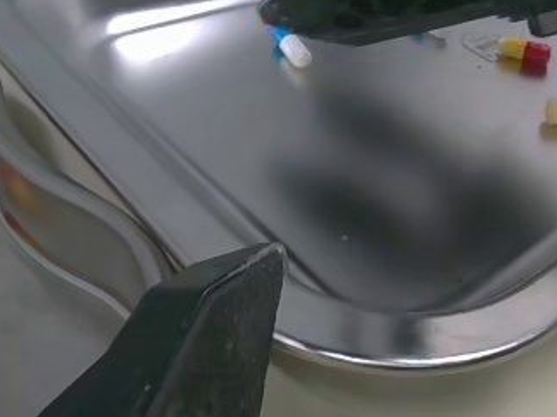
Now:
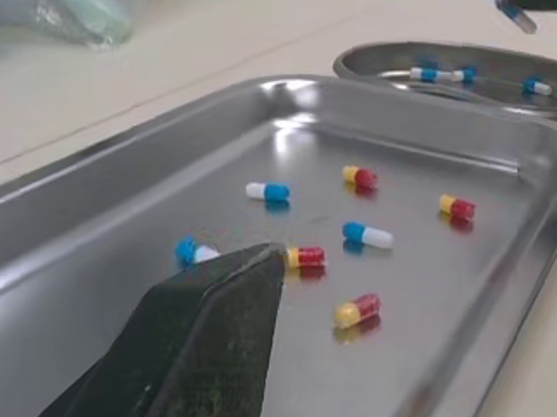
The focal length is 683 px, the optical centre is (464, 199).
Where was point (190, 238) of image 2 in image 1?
hidden
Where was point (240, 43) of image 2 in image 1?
out of view
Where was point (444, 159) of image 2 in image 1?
out of view
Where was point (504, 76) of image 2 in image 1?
out of view
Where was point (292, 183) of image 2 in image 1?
out of view
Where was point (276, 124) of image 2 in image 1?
out of view
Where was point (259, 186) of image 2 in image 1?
out of view
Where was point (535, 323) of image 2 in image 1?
out of view
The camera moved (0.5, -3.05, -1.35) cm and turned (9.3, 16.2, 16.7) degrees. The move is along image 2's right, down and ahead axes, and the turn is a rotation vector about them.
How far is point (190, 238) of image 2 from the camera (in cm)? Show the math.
Match in image 1: hidden, so can't triangulate
Depth by eye ≈ 28.3 cm
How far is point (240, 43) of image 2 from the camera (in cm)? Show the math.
Match in image 1: out of view, so can't triangulate
Depth by eye ≈ 52.5 cm
